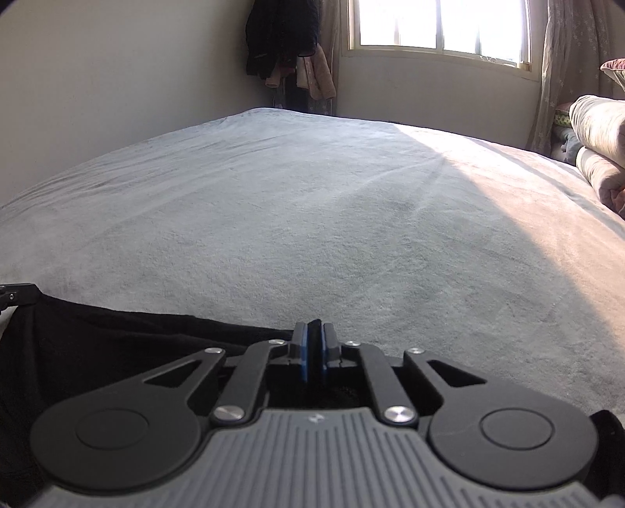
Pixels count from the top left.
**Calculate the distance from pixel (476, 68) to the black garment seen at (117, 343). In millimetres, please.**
The distance is about 2266 millimetres.

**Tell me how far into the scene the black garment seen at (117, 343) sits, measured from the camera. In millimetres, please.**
Roughly 128 millimetres.

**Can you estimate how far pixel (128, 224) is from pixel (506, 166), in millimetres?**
Looks like 730 millimetres.

